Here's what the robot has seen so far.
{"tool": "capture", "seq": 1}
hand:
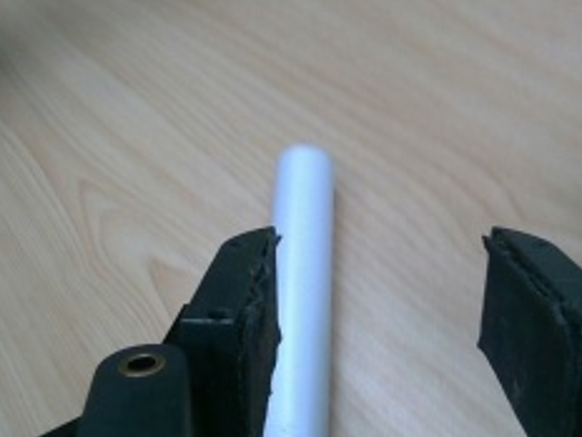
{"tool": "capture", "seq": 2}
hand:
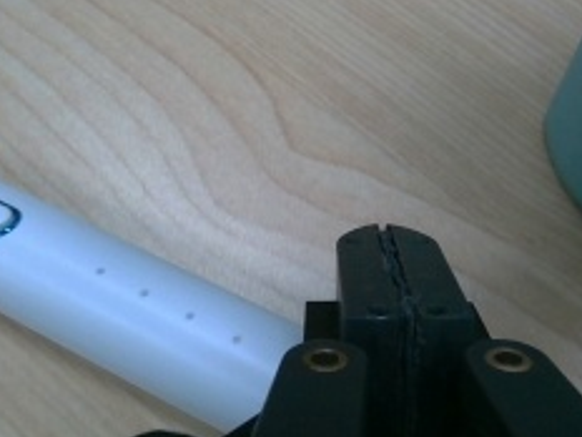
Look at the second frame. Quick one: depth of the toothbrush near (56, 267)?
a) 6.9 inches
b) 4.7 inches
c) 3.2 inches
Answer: b) 4.7 inches
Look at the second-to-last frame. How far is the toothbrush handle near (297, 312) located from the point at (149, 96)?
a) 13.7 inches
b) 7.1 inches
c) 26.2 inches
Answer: b) 7.1 inches
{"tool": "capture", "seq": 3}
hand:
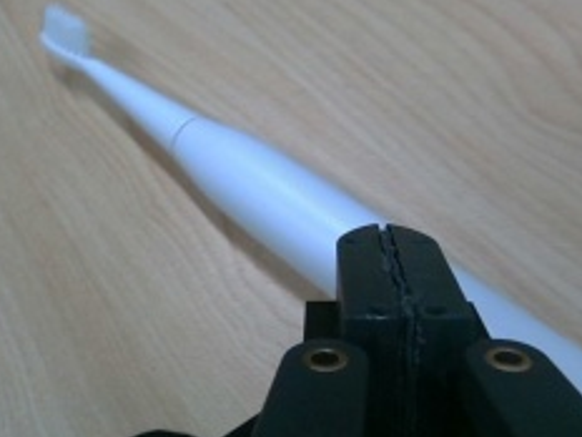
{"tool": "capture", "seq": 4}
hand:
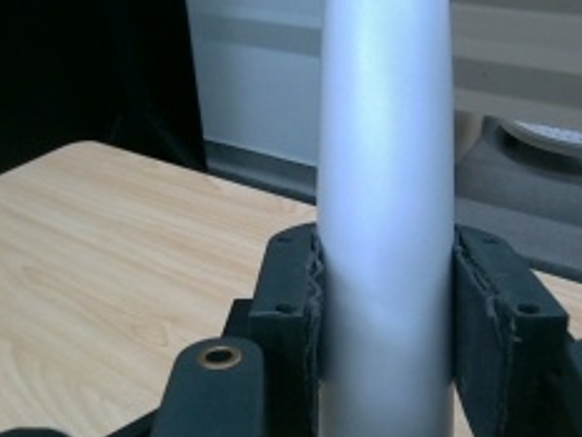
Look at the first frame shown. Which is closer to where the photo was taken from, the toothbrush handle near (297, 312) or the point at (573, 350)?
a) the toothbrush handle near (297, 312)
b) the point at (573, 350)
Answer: b) the point at (573, 350)
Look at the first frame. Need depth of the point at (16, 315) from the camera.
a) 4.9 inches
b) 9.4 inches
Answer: b) 9.4 inches
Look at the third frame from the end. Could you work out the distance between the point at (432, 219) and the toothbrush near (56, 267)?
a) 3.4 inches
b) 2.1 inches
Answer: a) 3.4 inches
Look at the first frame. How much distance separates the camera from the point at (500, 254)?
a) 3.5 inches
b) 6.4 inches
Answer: a) 3.5 inches
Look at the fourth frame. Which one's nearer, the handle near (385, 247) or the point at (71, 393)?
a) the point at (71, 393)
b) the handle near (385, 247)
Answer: b) the handle near (385, 247)
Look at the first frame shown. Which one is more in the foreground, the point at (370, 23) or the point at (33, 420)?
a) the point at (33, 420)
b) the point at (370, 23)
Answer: a) the point at (33, 420)
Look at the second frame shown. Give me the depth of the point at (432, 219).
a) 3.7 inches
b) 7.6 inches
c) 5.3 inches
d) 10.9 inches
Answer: c) 5.3 inches
